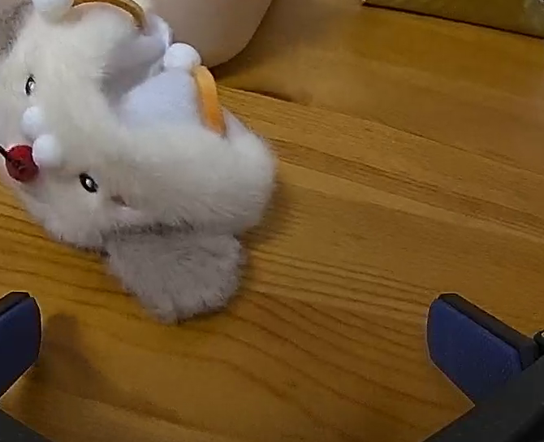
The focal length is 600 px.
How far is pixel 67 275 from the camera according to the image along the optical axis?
0.174 metres

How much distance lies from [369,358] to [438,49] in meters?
0.192

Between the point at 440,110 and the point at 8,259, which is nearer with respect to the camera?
the point at 8,259

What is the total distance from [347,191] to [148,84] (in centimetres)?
8.8

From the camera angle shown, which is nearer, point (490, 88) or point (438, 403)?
point (438, 403)

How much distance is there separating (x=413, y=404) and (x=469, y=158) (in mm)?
118

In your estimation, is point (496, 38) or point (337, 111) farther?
point (496, 38)

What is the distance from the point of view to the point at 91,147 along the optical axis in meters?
0.149

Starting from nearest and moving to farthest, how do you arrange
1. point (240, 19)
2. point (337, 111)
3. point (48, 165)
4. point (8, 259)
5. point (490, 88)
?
point (48, 165) < point (8, 259) < point (240, 19) < point (337, 111) < point (490, 88)

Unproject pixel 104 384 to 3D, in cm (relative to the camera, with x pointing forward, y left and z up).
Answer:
(15.3, 4.4, -4.4)

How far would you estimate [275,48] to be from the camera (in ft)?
0.901

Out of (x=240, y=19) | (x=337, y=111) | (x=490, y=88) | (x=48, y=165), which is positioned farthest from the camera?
(x=490, y=88)

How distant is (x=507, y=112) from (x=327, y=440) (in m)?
0.190

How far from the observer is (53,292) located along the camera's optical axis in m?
0.168

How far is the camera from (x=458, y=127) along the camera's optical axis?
0.846 feet

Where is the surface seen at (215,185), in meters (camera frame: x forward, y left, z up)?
(0.158, 0.015, 0.009)

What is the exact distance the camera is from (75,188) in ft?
0.515

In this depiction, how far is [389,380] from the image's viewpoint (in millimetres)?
169

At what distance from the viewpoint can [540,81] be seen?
0.302m

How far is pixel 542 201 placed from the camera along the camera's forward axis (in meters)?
0.234

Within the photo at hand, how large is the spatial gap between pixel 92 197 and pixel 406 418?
0.346 feet

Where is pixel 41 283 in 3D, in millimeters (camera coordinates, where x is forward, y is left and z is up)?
(170, 68, -19)

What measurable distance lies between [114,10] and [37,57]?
0.091 ft
